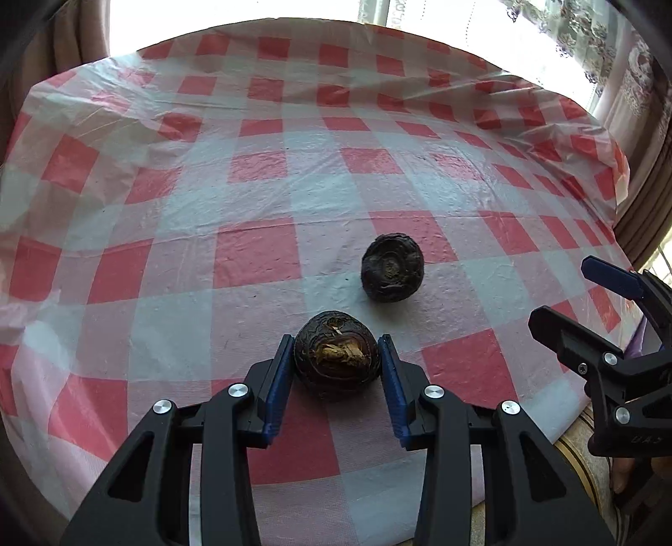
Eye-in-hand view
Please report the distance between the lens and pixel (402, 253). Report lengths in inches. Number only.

5.5

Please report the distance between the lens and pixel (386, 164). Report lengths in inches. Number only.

9.7

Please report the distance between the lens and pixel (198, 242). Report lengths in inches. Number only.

6.5

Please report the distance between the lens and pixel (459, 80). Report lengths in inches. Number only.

15.5

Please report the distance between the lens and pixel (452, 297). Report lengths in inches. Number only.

6.2

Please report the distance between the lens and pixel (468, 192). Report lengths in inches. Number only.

9.3

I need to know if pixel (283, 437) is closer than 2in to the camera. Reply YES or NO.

NO

